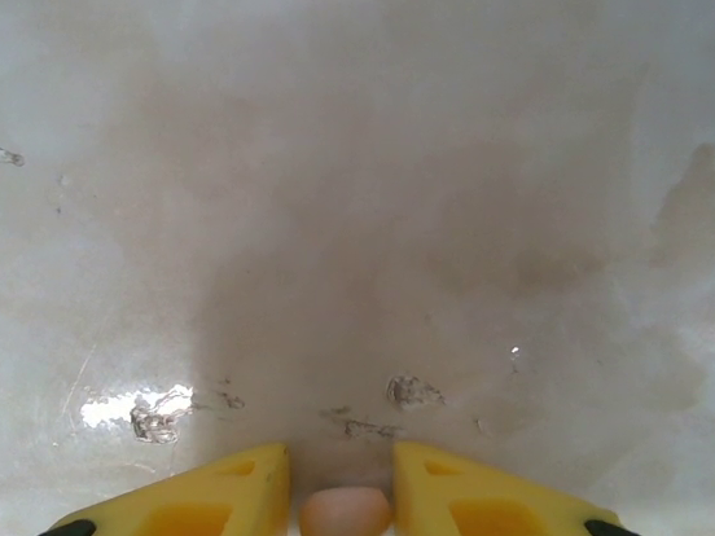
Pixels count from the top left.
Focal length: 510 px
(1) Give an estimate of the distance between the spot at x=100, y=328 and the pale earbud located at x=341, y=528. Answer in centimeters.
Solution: 5.3 centimetres.
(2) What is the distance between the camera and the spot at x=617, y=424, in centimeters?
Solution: 9.0 centimetres.
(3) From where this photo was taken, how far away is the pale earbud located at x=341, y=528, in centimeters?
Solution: 8.6 centimetres.
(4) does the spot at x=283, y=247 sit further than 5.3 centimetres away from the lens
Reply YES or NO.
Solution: YES.
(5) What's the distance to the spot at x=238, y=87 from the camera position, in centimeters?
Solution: 7.6 centimetres.
